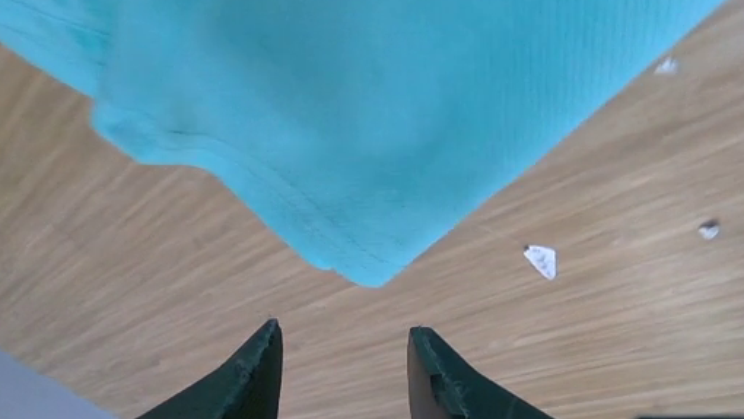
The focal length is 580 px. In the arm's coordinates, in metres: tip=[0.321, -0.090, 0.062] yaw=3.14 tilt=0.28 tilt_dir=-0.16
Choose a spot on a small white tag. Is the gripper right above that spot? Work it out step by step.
Small white tag: pixel (543, 257)
Where the gripper would land: (385, 227)
Error right in the picture ≈ 0.049 m
Error up in the picture ≈ -0.011 m
Picture right, in the arm's axes = (cos(yaw), sin(yaw)) = (cos(3.14), sin(3.14)) = (-1.000, 0.002)
Picture up, in the arm's axes = (-sin(yaw), cos(yaw)) = (-0.002, -1.000)
Move = error right × picture right + error up × picture up = 0.049 × (-1.000, 0.002) + (-0.011) × (-0.002, -1.000) = (-0.049, 0.011) m
Target = tip + move = (0.321, -0.090) + (-0.049, 0.011) = (0.272, -0.079) m
Length of the move = √((-0.049)² + 0.011²) = 0.050 m
Lined up (within 0.02 m)? 0.050 ≥ 0.02, so no
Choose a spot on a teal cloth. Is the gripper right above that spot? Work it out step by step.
Teal cloth: pixel (365, 67)
Where the gripper would land: (385, 227)
Error right in the picture ≈ -0.009 m
Error up in the picture ≈ 0.048 m
Picture right, in the arm's axes = (cos(yaw), sin(yaw)) = (cos(3.14), sin(3.14)) = (-1.000, 0.002)
Picture up, in the arm's axes = (-sin(yaw), cos(yaw)) = (-0.002, -1.000)
Move = error right × picture right + error up × picture up = -0.009 × (-1.000, 0.002) + 0.048 × (-0.002, -1.000) = (0.009, -0.048) m
Target = tip + move = (0.321, -0.090) + (0.009, -0.048) = (0.330, -0.138) m
Length of the move = √(0.009² + (-0.048)²) = 0.049 m
Lined up (within 0.02 m)? 0.049 ≥ 0.02, so no
